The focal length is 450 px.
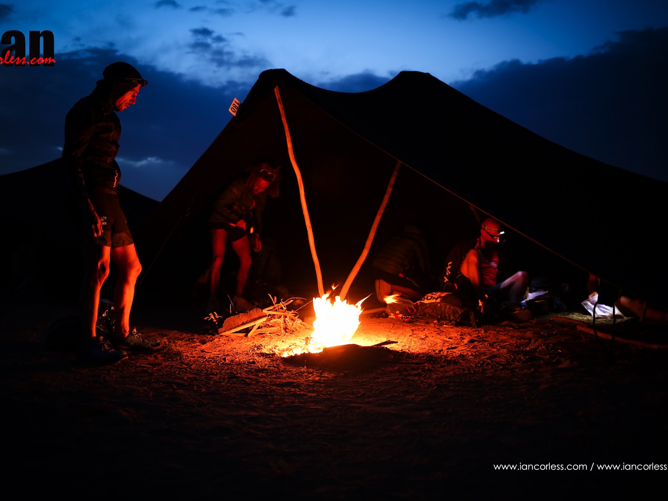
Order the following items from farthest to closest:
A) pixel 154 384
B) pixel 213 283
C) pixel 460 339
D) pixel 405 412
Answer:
pixel 213 283 > pixel 460 339 > pixel 154 384 > pixel 405 412

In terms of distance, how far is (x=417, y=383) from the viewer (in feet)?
8.03

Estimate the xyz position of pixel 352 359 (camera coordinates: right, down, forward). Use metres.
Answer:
(0.12, 0.69, 2.82)

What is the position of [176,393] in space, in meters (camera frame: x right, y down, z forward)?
(-0.79, 0.72, 2.27)

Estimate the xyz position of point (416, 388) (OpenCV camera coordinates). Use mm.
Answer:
(437, 732, 2376)

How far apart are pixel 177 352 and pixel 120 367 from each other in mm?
473

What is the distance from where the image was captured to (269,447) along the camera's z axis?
5.56 feet

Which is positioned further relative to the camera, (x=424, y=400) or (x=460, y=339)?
(x=460, y=339)

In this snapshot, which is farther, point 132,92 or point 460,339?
point 460,339

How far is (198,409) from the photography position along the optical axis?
6.77 ft

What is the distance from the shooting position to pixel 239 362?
9.53 feet

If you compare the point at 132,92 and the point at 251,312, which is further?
the point at 251,312

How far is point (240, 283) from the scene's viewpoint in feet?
14.8

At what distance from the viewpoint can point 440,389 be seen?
2.35m

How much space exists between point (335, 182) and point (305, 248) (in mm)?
953

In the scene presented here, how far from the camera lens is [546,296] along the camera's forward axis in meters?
4.86

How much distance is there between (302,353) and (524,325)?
2178mm

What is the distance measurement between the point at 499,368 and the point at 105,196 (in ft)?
8.60

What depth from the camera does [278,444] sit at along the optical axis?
172 centimetres

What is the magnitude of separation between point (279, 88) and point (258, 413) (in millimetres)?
2985

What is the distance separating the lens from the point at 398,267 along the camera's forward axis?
498cm

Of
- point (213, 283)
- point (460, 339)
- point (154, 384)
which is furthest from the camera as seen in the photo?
point (213, 283)

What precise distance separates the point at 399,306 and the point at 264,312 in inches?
61.2
